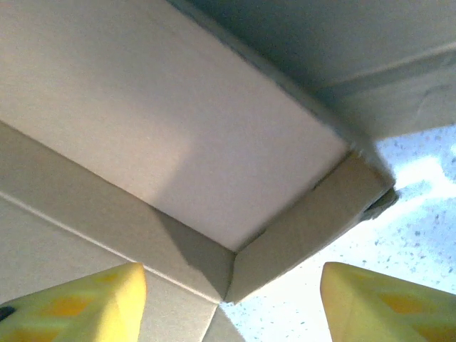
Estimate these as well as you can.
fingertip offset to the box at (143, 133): Left 2.7in; up 0.2in; forward 5.4in
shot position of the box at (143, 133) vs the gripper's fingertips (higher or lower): Higher
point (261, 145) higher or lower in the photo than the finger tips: Higher
